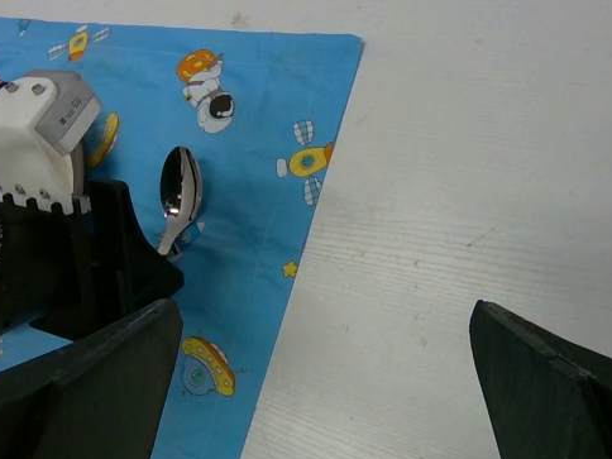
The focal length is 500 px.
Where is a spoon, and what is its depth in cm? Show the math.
Location: (181, 182)
Endpoints: (179, 234), (181, 147)
Size in pixels = sqrt((181 - 179)**2 + (234 - 147)**2) = 87 px
True size ~ 6.8 cm
Distance = focal length * true size / size in pixels = 500 * 6.8 / 87 = 39.1 cm
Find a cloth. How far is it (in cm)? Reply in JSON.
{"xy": [259, 134], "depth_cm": 38.6}
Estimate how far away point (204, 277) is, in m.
0.380
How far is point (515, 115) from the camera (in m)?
0.320
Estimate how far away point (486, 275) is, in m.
0.307
